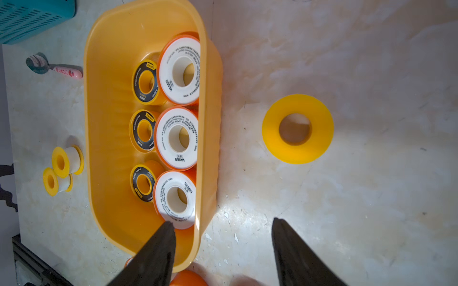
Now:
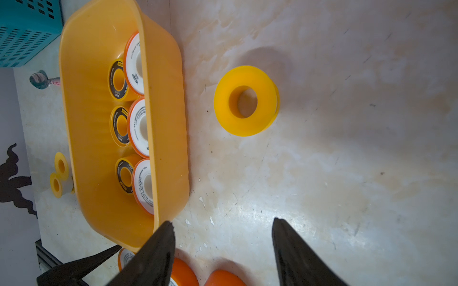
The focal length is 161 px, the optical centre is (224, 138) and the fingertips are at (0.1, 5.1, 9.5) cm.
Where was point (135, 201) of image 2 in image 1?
[154, 211]
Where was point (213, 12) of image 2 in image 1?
[263, 30]
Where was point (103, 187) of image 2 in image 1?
[117, 191]
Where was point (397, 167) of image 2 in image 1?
[440, 210]
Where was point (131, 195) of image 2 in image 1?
[149, 204]
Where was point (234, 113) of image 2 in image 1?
[282, 138]
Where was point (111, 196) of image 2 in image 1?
[125, 201]
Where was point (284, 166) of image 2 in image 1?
[324, 194]
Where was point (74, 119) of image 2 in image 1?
[95, 119]
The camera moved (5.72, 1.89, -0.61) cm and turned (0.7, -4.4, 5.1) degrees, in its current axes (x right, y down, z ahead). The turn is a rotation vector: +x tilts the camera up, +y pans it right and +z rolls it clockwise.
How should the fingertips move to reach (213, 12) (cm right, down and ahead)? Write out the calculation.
Match in image 1: (263, 30)
Lens distortion: small
With the camera's turn undone = (263, 30) rotated by (-0.7, 4.4, -5.1) degrees = (266, 27)
Shift in x = 266 - 213 = 53 px
Pixels from centre = 266 - 224 = 42 px
Depth = (focal length * move right - pixels from centre * move ahead) / shift = (161 * 5.72 - 42 * (-0.61)) / 53 = (920.92 - (-25.62)) / 53 = 946.54 / 53 = 17.9 cm
Right of the camera ~ -1.2 cm
Down from the camera ~ -13.2 cm
From the fingertips = (right, down, depth) - fingertips = (-1.2, -13.2, 17.9) - (0.1, 5.1, 9.5) = (-1.3, -18.3, 8.4) cm
Between the fingers? no
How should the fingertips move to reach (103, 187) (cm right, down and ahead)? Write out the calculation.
Match in image 1: (117, 191)
Lens distortion: small
With the camera's turn undone = (117, 191) rotated by (-0.7, 4.4, -5.1) degrees = (138, 199)
Shift in x = 138 - 103 = 35 px
Pixels from centre = 138 - 224 = -86 px
Depth = (focal length * move right - pixels from centre * move ahead) / shift = (161 * 5.72 - (-86) * (-0.61)) / 35 = (920.92 - 52.46) / 35 = 868.46 / 35 = 24.8 cm
Right of the camera ~ -18.6 cm
Down from the camera ~ 7.0 cm
From the fingertips = (right, down, depth) - fingertips = (-18.6, 7.0, 24.8) - (0.1, 5.1, 9.5) = (-18.7, 1.9, 15.3) cm
Between the fingers? no
